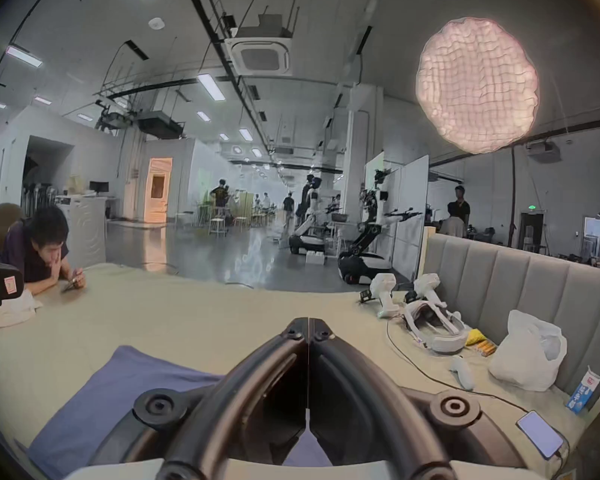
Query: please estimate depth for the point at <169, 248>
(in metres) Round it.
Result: It's roughly 3.46 metres from the lens.
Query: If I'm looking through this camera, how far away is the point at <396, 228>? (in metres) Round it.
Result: That's 3.31 metres.
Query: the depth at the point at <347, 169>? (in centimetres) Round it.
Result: I'd estimate 574 centimetres.
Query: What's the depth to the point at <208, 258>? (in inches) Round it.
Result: 130 inches or so.
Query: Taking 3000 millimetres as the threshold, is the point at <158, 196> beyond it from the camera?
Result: yes
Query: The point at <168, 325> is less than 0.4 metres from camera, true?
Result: no
